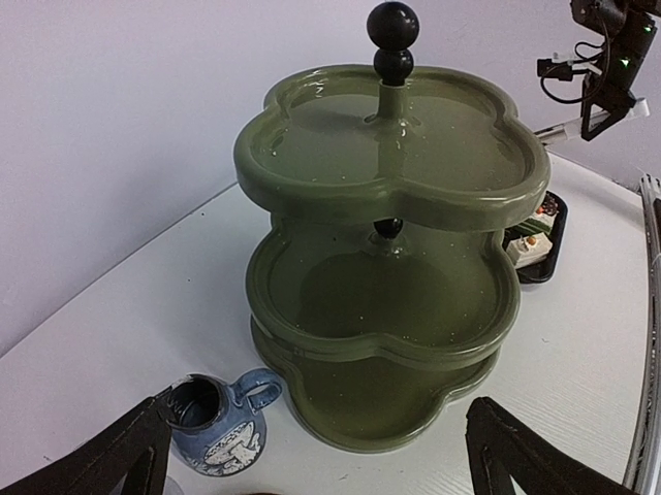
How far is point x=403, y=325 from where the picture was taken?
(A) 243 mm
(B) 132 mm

A

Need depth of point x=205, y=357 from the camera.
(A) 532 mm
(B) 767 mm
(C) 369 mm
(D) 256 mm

C

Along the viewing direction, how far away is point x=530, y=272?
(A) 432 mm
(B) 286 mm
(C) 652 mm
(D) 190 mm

A

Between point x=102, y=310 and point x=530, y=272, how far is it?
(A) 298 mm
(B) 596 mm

B

